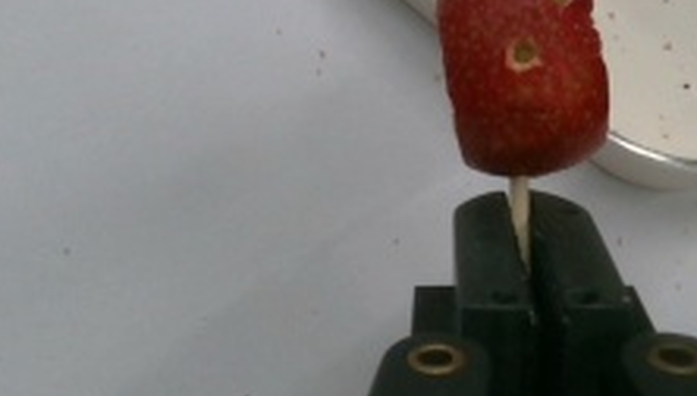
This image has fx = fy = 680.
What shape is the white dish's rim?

The part of the rim in view is curved.

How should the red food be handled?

Hold it by the stick and avoid squeezing it.

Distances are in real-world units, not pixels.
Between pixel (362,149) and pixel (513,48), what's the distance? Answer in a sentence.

Pixel (362,149) and pixel (513,48) are 9 cm apart.

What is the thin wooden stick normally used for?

It is normally used for skewering and holding pieces of food.

